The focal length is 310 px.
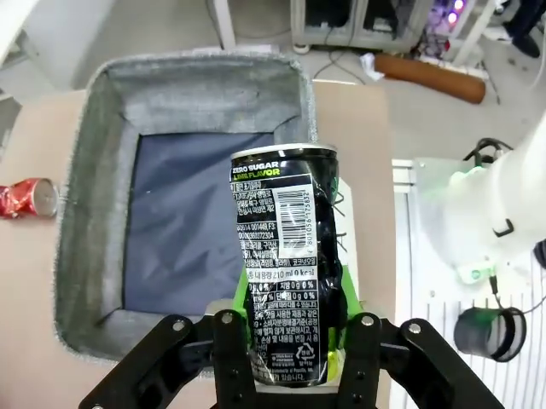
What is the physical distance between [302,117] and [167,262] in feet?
0.67

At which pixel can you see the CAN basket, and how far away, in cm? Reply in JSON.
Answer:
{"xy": [197, 95], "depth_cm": 32.1}

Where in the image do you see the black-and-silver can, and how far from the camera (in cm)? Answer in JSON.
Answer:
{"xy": [285, 256], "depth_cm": 13.0}

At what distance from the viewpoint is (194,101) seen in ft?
1.07

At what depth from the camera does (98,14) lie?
1375 mm

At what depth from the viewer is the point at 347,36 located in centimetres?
128.5

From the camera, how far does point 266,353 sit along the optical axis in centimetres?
12.8

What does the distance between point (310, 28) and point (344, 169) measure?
123.7 centimetres

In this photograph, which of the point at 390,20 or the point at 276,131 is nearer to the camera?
the point at 276,131

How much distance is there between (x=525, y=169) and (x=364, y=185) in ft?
0.60

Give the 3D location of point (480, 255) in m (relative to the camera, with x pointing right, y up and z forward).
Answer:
(0.287, -0.064, 0.357)

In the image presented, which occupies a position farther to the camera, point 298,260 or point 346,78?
point 346,78

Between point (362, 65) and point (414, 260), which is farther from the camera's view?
point (362, 65)

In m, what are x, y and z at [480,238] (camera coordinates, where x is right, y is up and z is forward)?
(0.270, -0.038, 0.338)

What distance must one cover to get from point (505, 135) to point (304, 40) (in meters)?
1.19

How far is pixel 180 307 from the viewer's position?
0.30 metres

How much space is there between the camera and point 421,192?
0.47 metres

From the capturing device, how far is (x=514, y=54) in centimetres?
147.1

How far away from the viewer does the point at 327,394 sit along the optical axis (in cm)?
8.4
